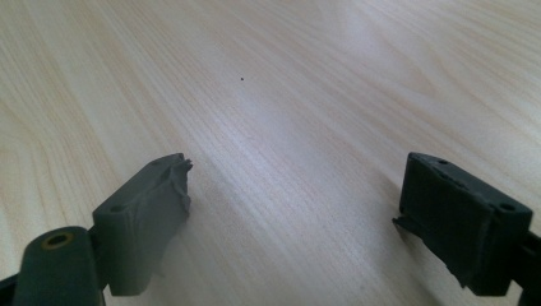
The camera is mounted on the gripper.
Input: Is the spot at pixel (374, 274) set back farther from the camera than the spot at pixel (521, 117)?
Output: no
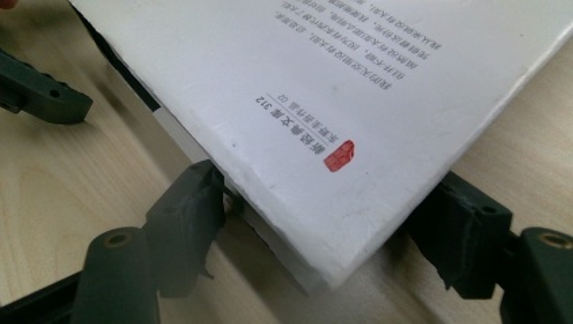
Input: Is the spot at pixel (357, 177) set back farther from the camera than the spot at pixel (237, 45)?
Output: no
